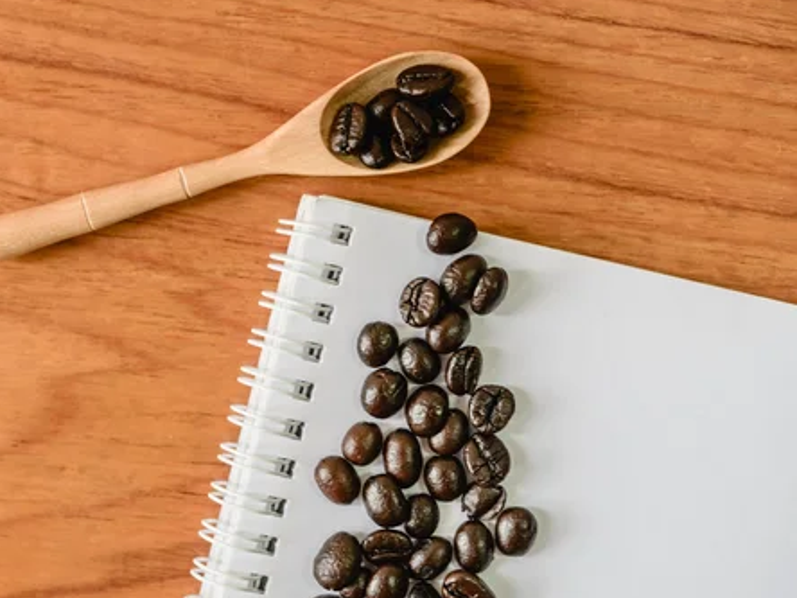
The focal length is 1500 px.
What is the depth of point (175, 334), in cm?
32.6
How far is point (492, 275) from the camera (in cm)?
31.5
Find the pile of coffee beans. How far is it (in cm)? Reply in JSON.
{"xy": [399, 119], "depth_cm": 31.8}
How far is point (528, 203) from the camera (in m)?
0.327
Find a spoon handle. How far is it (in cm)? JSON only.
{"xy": [113, 205], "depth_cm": 31.9}
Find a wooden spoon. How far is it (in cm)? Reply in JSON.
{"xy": [248, 162], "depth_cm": 32.1}
